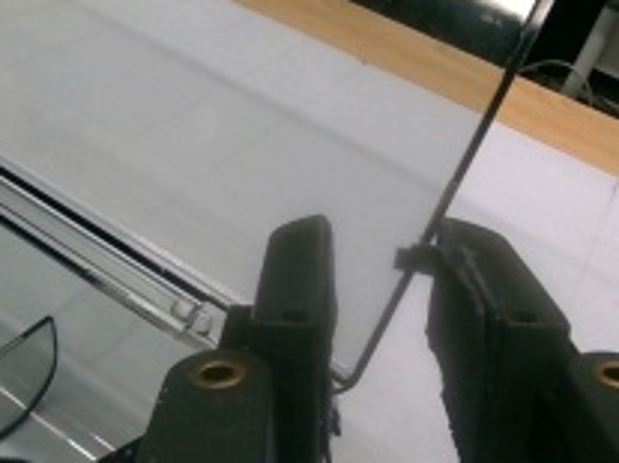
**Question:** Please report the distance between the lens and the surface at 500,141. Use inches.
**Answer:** roughly 10.5 inches

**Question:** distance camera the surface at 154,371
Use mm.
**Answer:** roughly 155 millimetres

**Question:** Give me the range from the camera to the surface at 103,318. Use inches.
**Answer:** roughly 6.5 inches

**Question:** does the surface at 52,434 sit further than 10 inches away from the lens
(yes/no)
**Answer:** no

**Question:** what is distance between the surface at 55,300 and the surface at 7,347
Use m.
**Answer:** roughly 0.042 metres

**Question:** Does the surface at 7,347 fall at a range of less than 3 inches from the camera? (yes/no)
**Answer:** no

